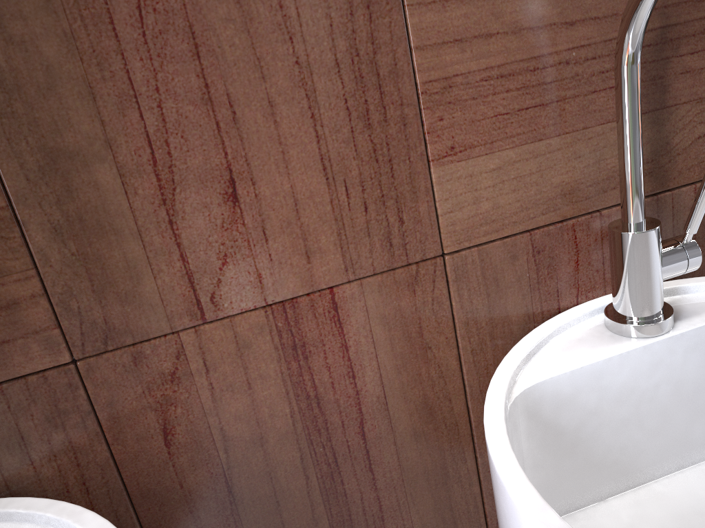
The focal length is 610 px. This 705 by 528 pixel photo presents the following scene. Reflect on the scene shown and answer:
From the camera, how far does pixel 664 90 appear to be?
21.5 inches

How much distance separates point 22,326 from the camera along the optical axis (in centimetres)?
46

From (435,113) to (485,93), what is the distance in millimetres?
46

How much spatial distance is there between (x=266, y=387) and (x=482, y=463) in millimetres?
241

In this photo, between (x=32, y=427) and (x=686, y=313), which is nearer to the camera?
(x=32, y=427)

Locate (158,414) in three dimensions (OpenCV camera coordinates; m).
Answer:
(-0.16, 0.13, 0.51)

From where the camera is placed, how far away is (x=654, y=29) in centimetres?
53

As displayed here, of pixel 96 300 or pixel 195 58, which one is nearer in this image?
pixel 195 58

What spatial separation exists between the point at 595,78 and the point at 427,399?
12.7 inches

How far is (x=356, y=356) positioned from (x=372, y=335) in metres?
0.02

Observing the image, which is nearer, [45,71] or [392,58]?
[45,71]

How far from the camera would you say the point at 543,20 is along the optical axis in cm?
50

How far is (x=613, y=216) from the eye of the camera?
22.4 inches

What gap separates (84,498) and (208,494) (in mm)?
103

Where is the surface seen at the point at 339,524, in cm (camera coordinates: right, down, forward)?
(-1, 25, 59)

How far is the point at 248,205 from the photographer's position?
48 cm

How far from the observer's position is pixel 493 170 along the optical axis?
1.72 feet

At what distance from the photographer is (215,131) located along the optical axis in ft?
1.50

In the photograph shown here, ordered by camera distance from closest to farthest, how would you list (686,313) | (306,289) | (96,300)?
1. (96,300)
2. (306,289)
3. (686,313)

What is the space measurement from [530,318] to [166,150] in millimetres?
357

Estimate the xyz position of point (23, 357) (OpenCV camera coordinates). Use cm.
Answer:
(-25, 7, 47)

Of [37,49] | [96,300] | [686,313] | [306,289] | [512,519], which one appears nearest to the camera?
[512,519]

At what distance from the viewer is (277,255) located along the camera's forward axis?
0.50 m
